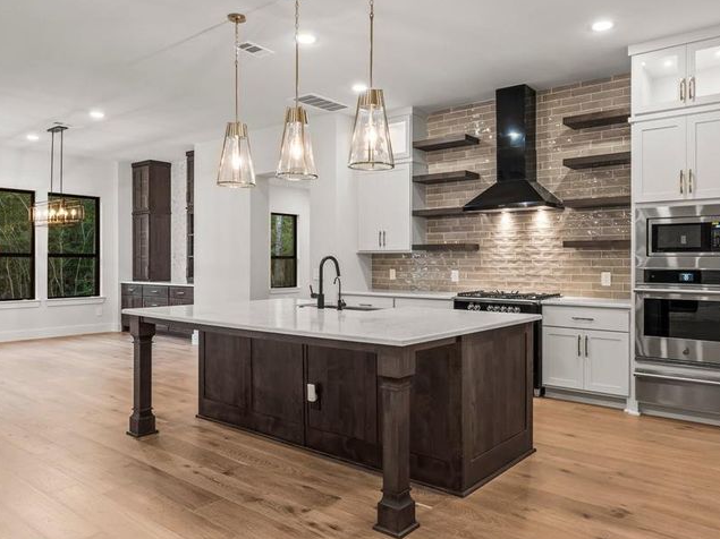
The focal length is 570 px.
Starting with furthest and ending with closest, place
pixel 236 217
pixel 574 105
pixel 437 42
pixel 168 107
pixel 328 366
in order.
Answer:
pixel 236 217 → pixel 168 107 → pixel 574 105 → pixel 437 42 → pixel 328 366

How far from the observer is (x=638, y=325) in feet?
14.0

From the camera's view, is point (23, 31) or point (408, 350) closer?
point (408, 350)

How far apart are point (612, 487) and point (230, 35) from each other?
12.8 feet

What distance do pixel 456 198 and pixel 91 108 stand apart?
411cm

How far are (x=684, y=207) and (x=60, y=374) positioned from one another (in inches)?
240

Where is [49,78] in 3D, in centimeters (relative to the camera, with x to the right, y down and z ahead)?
(-284, -176, 535)

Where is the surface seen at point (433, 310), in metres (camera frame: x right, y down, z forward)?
(0.48, 0.27, 3.70)

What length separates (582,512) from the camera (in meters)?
2.66

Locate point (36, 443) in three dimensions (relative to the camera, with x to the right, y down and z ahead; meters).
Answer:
(-2.09, 1.13, 3.86)

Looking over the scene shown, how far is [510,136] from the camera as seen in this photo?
17.1 feet

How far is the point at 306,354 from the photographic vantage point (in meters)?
3.57

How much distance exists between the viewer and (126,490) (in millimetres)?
3025

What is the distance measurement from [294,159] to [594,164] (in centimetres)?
291

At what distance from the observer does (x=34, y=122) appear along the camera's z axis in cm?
714

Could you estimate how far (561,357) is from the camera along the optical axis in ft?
15.4

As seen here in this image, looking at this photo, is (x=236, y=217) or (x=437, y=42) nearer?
(x=437, y=42)

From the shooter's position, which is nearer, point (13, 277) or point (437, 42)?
point (437, 42)

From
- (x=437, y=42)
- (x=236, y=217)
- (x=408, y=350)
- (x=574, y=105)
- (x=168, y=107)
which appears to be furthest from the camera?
(x=236, y=217)

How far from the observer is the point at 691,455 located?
3402 mm

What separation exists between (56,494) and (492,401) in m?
2.29

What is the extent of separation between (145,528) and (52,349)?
616 cm

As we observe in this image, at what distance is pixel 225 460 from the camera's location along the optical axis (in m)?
3.46
